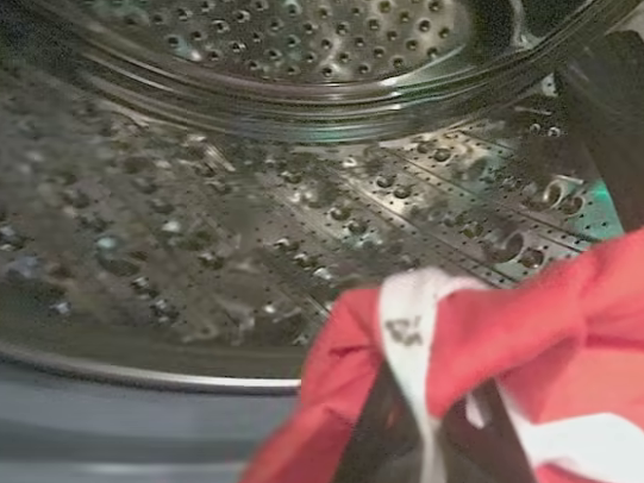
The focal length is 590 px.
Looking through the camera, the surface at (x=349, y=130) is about 17.7 in away.
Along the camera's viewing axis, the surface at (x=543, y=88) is 16.9 in out.
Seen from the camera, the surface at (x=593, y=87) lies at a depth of 14.1 in.
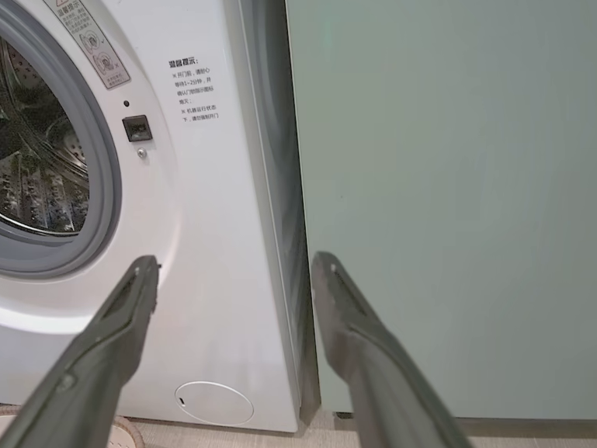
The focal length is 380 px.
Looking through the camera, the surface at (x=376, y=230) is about 13.8 in away.
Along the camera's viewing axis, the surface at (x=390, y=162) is 12.3 in out.
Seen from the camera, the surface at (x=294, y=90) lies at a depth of 11.0 in.
